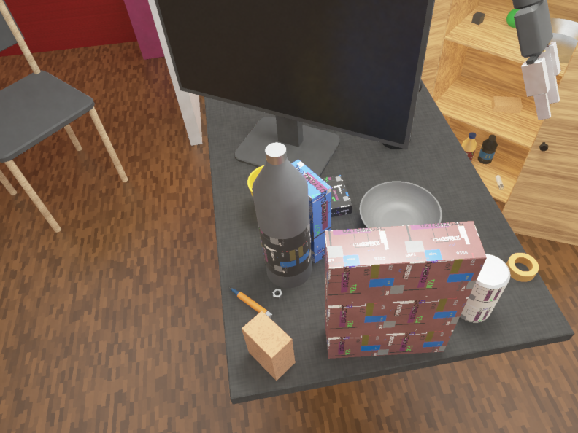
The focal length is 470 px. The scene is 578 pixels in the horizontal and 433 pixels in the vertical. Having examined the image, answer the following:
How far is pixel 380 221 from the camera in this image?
96.8cm

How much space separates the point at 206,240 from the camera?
2.014m

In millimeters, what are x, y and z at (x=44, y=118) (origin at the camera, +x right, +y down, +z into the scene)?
(-971, -391, 1873)

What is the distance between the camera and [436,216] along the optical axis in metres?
0.936

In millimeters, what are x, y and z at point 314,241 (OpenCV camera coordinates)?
(48, 46, 864)

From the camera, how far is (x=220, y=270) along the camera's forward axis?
92.2 cm

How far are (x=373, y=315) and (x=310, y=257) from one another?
21.5 centimetres

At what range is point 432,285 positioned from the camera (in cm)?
62.1

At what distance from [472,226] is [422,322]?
0.588ft

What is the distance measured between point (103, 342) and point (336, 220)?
118.3 centimetres

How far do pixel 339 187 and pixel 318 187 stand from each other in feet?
0.745

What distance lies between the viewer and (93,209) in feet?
7.115

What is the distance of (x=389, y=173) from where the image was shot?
3.474 ft

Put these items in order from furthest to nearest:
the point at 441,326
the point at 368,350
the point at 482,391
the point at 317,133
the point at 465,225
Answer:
1. the point at 482,391
2. the point at 317,133
3. the point at 368,350
4. the point at 441,326
5. the point at 465,225

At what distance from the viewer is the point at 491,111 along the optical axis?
75.99 inches

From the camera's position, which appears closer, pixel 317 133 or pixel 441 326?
pixel 441 326
